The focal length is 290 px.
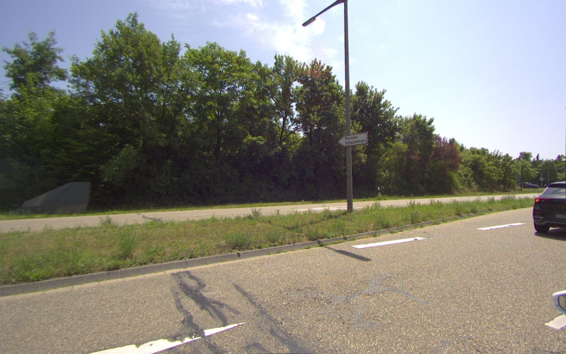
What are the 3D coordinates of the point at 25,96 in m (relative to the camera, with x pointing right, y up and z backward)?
(-15.49, 4.73, -17.29)

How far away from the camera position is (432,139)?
130 feet

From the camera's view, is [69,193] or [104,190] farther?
[104,190]

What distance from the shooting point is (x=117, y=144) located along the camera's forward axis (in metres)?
22.6

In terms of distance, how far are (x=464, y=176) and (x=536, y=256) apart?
47.3 meters

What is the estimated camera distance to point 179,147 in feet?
77.8

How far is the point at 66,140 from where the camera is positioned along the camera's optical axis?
1899cm

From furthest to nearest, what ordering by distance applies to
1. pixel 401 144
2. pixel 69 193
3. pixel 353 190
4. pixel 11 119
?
pixel 401 144 → pixel 353 190 → pixel 11 119 → pixel 69 193

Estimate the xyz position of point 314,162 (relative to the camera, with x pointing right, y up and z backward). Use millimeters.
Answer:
(3203, 1663, -31089)

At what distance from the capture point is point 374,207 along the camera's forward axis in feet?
42.5

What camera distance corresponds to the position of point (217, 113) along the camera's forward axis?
82.9ft

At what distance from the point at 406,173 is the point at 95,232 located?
123 feet

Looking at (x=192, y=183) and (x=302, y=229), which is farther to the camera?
(x=192, y=183)

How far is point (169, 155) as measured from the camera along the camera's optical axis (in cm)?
2491

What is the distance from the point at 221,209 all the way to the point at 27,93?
1390 cm

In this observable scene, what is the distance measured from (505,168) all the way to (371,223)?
56400 mm

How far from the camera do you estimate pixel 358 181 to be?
34.4 meters

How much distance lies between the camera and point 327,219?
9.26 metres

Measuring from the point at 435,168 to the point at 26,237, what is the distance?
141 feet

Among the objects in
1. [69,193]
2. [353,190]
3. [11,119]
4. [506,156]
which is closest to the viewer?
[69,193]

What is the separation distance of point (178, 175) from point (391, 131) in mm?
23927

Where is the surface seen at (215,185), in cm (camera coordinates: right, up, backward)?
(-550, -48, -2282)

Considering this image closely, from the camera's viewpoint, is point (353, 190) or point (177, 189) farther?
point (353, 190)
